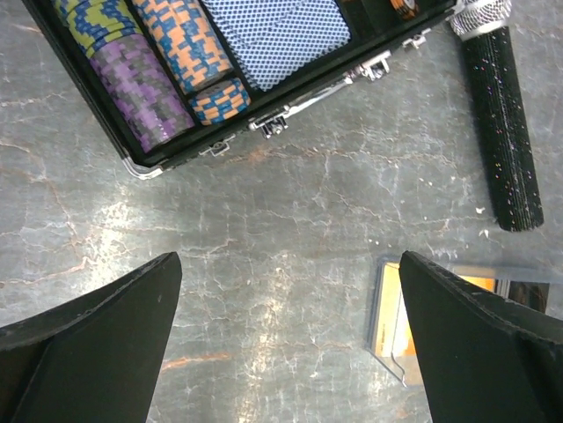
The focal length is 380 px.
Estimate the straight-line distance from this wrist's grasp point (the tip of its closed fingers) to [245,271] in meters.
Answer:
0.17

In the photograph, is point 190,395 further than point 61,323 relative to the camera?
Yes

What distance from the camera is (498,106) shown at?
1.089 ft

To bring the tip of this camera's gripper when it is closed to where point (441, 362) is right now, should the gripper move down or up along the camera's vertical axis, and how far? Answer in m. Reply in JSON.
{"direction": "down", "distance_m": 0.024}

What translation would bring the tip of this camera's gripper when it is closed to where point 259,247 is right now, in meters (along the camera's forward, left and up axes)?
(0.169, 0.022, -0.011)

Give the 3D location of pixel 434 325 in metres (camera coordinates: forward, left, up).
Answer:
(0.112, -0.046, -0.034)

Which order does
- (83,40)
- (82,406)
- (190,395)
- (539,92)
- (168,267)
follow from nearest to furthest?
1. (82,406)
2. (168,267)
3. (83,40)
4. (190,395)
5. (539,92)

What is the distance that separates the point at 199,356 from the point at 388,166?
0.23 metres

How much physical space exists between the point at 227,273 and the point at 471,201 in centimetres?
24.7

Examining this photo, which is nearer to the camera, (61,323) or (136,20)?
(61,323)

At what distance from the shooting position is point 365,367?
0.35 meters

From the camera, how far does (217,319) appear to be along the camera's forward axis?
1.030ft

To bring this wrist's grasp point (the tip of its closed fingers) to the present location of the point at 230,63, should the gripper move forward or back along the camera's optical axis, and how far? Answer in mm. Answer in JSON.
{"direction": "forward", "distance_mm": 114}

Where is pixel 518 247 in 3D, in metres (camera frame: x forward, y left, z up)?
(0.390, -0.250, -0.038)

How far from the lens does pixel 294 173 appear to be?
1.055 ft

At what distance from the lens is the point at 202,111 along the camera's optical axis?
26.1cm

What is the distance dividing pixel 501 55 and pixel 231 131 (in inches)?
9.68

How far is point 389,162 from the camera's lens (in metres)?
0.34

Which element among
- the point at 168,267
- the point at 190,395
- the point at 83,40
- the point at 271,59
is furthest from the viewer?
the point at 190,395

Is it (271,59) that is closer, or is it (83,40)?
(83,40)

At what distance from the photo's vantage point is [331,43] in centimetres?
29.2

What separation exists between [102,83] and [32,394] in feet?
0.76

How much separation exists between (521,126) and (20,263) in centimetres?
42.2

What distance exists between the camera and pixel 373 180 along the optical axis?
0.34 m

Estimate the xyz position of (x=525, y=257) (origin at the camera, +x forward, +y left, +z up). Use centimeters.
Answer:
(39.4, -26.0, -4.9)

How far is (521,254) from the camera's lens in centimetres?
39.2

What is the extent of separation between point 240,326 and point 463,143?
26.9cm
